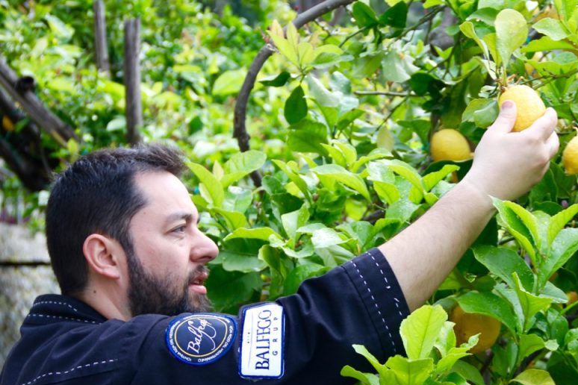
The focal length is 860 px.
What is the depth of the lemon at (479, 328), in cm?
135.9
